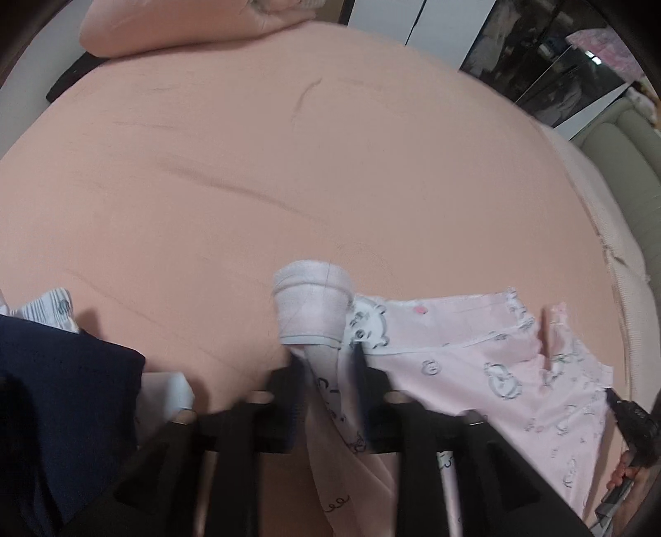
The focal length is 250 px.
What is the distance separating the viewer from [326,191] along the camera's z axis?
224 mm

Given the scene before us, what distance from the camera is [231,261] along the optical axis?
174 mm

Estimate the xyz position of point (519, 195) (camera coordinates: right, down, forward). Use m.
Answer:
(0.343, -0.157, 0.342)

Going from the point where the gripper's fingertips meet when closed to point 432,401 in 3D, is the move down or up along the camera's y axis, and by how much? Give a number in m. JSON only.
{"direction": "down", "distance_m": 0.045}

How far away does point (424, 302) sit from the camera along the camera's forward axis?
19.1 centimetres

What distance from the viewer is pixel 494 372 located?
0.163 meters

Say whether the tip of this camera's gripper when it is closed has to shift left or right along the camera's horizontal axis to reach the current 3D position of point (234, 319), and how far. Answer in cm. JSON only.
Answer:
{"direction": "left", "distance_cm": 5.9}

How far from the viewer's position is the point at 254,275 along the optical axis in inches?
6.79

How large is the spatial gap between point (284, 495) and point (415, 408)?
10.9 centimetres

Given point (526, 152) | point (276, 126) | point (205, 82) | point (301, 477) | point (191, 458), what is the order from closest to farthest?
point (191, 458), point (301, 477), point (276, 126), point (205, 82), point (526, 152)

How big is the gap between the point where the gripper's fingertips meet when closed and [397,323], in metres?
0.070

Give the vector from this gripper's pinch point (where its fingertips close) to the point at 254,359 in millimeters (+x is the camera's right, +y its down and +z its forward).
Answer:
(-44, 11, 17)

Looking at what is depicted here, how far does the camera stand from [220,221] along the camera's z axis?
0.187 m

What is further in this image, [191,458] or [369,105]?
[369,105]

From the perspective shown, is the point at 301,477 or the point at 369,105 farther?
the point at 369,105

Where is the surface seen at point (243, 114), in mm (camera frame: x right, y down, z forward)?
(-109, -218, 265)

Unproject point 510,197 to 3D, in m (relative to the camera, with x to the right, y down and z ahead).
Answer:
(0.300, -0.142, 0.323)

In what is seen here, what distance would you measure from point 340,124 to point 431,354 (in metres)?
0.296

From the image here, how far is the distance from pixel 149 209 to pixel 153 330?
0.365ft

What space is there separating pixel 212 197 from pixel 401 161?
219 millimetres

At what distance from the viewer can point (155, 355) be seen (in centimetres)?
13.2

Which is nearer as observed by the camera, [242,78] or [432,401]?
[432,401]

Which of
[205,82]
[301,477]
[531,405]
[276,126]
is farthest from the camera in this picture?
[205,82]

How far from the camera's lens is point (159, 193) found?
18.7cm

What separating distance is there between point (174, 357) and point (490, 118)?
0.934 metres

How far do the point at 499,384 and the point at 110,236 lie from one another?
1.130 feet

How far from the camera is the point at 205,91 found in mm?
289
